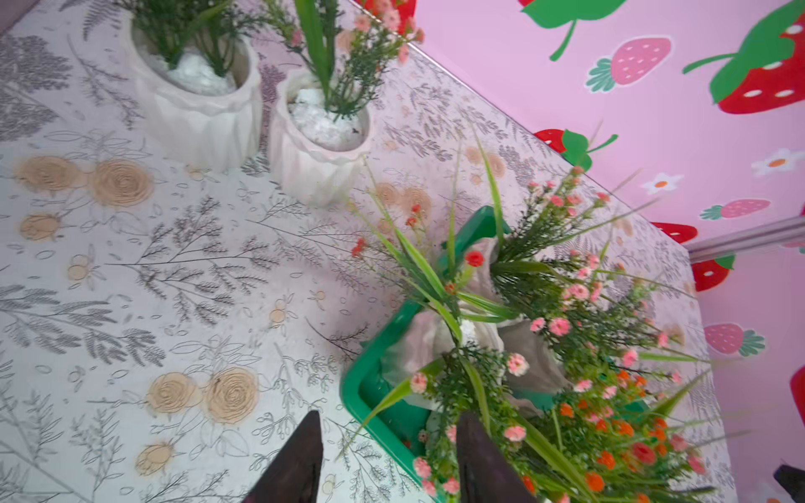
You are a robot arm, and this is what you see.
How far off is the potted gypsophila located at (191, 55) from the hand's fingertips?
27.1 cm from the fingertips.
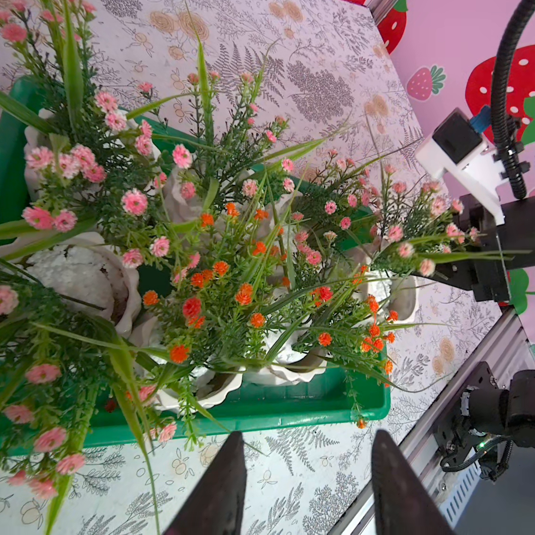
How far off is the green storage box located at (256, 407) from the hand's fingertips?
24.1 cm from the fingertips.
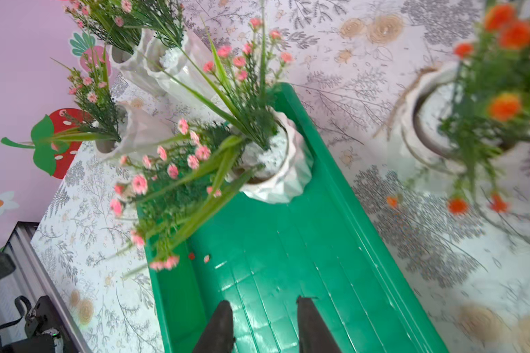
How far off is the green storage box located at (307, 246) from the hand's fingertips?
18.3 cm from the fingertips.
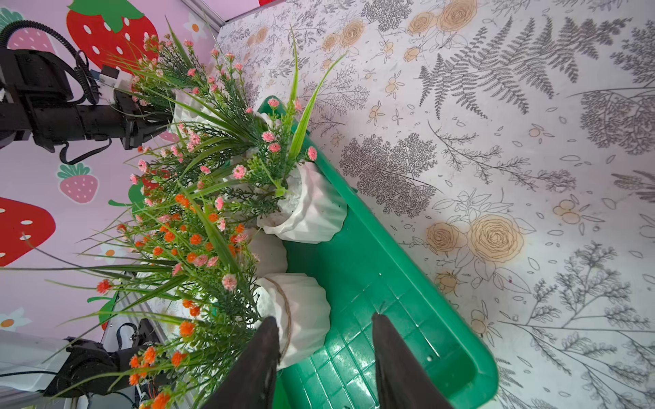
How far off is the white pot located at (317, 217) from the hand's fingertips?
15.4 cm from the fingertips.
